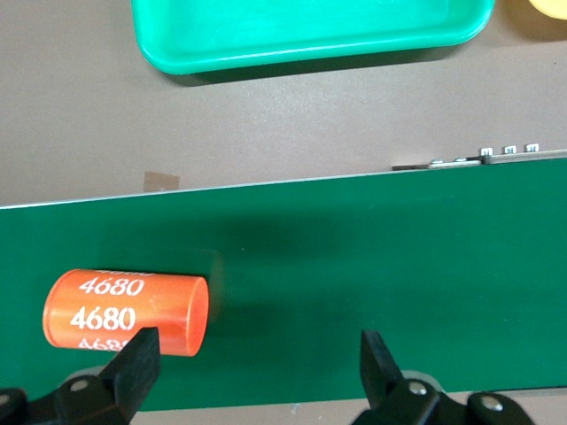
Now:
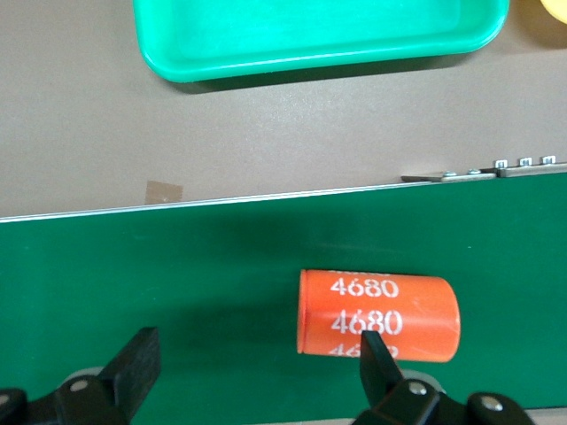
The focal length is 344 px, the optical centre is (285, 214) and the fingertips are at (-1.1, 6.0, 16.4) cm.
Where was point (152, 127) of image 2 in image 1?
[150, 118]
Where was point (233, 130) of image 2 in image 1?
[228, 122]
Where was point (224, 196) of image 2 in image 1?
[219, 185]
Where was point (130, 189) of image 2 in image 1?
[128, 179]
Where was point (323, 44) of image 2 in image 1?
[316, 37]
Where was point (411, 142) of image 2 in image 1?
[402, 132]
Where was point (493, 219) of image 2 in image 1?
[479, 205]
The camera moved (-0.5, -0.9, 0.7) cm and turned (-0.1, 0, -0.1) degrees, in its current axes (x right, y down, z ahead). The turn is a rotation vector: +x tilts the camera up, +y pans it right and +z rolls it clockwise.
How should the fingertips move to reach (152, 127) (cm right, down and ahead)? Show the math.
Match in image 1: (150, 118)
Lens distortion: small, but the parallax is too slight for a reliable depth
Depth by eye ~ 26.8 cm
Right of the camera = (x - centre x) * depth / focal length = (152 - 285) * 26.8 / 344 = -10.4 cm
Down from the camera = (y - centre y) * depth / focal length = (127 - 214) * 26.8 / 344 = -6.8 cm
From the fingertips = (right, down, depth) - fingertips = (-10.4, -6.8, 26.8) - (-1.1, 6.0, 16.4) = (-9.3, -12.8, 10.4) cm
Between the fingers? no
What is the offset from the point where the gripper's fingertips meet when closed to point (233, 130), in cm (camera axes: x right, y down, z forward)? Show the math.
Match in image 1: (228, 122)
Lens distortion: small
Corrected for the turn = (228, 122) rotated by (0.1, 0, 0.1) degrees = (228, 121)
Shift in y = 121 - 130 = -9 px, too small to triangulate
Depth by eye ~ 26.7 cm
Right of the camera = (x - centre x) * depth / focal length = (233 - 285) * 26.7 / 344 = -4.0 cm
Down from the camera = (y - centre y) * depth / focal length = (130 - 214) * 26.7 / 344 = -6.5 cm
From the fingertips = (right, down, depth) - fingertips = (-4.0, -6.5, 26.7) - (-1.1, 6.0, 16.4) = (-2.9, -12.5, 10.3) cm
Between the fingers? no
